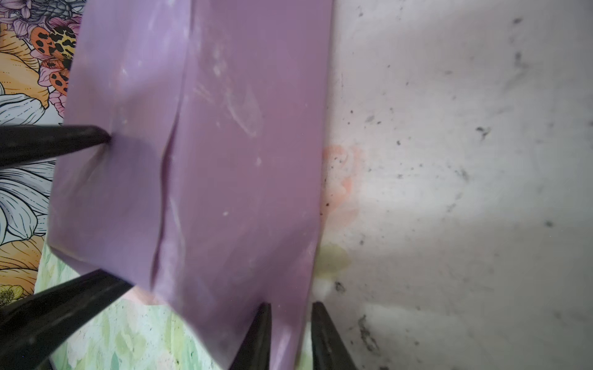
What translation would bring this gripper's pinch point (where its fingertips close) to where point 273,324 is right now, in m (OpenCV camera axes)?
(-0.007, 0.008, 0.007)

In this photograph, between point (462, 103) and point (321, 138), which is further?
point (321, 138)

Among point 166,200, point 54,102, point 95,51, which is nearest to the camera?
point 166,200

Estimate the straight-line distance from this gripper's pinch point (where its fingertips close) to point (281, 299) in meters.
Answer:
0.008

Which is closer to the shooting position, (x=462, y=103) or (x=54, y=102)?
(x=462, y=103)

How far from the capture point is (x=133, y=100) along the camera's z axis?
7.6 cm

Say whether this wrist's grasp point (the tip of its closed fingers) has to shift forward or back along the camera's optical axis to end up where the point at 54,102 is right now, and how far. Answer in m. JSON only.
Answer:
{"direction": "forward", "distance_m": 0.409}

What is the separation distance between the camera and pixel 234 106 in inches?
2.80

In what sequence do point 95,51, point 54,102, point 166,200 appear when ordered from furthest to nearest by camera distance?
point 54,102
point 95,51
point 166,200

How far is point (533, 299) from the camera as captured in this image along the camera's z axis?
68 mm

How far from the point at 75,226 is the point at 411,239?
14.8 cm

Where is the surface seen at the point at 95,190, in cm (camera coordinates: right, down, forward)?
(-8.2, -0.2, 8.7)

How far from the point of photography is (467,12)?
8.8cm

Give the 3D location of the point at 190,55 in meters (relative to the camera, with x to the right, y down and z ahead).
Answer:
(-0.029, -0.039, 0.061)

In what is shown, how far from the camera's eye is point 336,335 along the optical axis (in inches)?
2.86

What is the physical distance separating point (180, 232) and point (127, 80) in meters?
0.063

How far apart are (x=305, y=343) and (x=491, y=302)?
3.18 inches

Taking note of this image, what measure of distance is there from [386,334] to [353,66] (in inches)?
4.85

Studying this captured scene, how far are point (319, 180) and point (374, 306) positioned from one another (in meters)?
0.061

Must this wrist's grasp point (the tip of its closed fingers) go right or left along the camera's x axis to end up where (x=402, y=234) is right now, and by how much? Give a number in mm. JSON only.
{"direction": "right", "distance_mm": 50}

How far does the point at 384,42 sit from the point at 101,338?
38.0cm

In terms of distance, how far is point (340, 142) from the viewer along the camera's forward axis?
111mm

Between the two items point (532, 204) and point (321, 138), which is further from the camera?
point (321, 138)

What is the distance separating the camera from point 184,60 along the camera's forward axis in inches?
2.41

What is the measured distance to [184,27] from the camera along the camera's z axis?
0.062 metres

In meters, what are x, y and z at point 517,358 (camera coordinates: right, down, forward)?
(0.075, 0.050, 0.068)

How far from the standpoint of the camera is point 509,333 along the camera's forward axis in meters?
0.070
